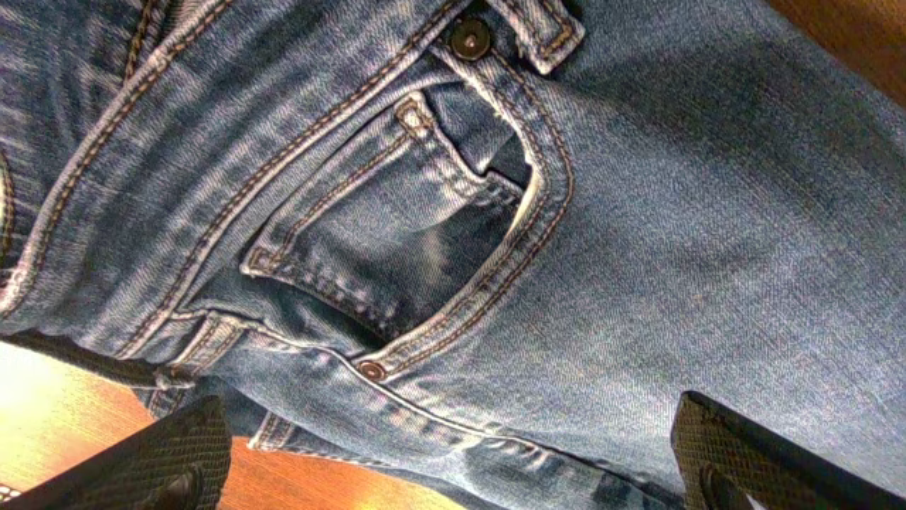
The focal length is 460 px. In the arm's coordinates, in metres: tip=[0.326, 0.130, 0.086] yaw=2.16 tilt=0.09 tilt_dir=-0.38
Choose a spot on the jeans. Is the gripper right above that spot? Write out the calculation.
Jeans: pixel (411, 242)
Where the gripper would land: (472, 220)
Gap right in the image ~ -0.026 m
Gap up in the image ~ -0.012 m
Image right, in the arm's axes = (cos(yaw), sin(yaw)) = (cos(2.16), sin(2.16)) = (-0.556, 0.831)
Image up, in the arm's axes = (-sin(yaw), cos(yaw)) = (-0.831, -0.556)
Move = gap right * image right + gap up * image up = -0.026 * (-0.556, 0.831) + (-0.012) * (-0.831, -0.556) = (0.024, -0.015) m
New position = tip + move = (0.326, 0.130) + (0.024, -0.015) = (0.350, 0.115) m
Length of the move = sqrt(0.024**2 + (-0.015)**2) = 0.028 m
Lined up (within 0.02 m)? 0.028 >= 0.02, so no
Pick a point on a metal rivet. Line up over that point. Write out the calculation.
Metal rivet: pixel (470, 37)
Where the gripper would land: (472, 220)
Gap right in the image ~ -0.002 m
Gap up in the image ~ 0.067 m
Image right, in the arm's axes = (cos(yaw), sin(yaw)) = (cos(2.16), sin(2.16)) = (-0.556, 0.831)
Image up, in the arm's axes = (-sin(yaw), cos(yaw)) = (-0.831, -0.556)
Move = gap right * image right + gap up * image up = -0.002 * (-0.556, 0.831) + 0.067 * (-0.831, -0.556) = (-0.055, -0.039) m
New position = tip + move = (0.326, 0.130) + (-0.055, -0.039) = (0.271, 0.091) m
Length of the move = sqrt((-0.055)**2 + (-0.039)**2) = 0.067 m
Lined up before the move (within 0.02 m)? 0.067 >= 0.02, so no
